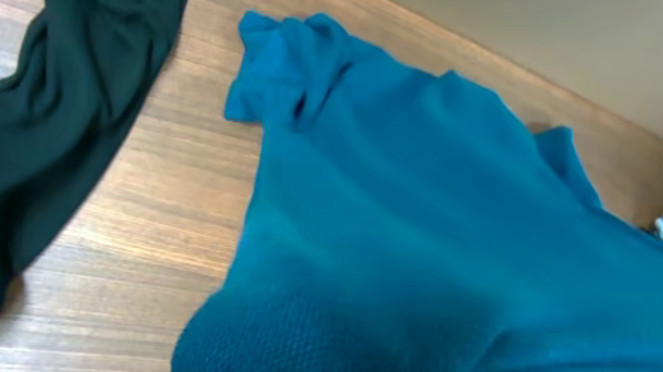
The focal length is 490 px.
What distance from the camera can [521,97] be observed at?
686mm

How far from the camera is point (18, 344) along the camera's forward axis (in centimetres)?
41.4

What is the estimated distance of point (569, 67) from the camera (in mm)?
672

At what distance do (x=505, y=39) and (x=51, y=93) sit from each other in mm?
532

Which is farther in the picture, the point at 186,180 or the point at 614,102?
the point at 614,102

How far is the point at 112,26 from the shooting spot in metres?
0.46

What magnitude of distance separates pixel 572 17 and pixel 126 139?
0.52 metres

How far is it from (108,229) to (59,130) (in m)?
0.10

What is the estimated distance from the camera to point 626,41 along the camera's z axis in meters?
0.59

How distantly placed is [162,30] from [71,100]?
115mm

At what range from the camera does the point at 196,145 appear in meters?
0.50

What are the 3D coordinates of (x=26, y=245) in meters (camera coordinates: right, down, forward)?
(-0.260, 0.051, 0.424)

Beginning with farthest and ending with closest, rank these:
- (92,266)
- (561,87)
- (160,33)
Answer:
(561,87)
(160,33)
(92,266)

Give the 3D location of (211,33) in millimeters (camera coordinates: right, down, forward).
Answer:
(-125, -160, 526)

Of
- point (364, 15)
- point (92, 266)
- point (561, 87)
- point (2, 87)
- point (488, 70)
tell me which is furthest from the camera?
point (561, 87)

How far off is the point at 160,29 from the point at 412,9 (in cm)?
31.5

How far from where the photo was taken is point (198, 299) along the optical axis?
18.66 inches

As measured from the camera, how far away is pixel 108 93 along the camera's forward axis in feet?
1.48

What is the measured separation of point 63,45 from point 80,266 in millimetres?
191

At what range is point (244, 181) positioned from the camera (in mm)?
513

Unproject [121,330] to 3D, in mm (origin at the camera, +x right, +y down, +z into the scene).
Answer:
(-190, 132, 444)

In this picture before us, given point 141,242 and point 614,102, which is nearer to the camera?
point 141,242

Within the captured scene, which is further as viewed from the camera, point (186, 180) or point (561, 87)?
point (561, 87)
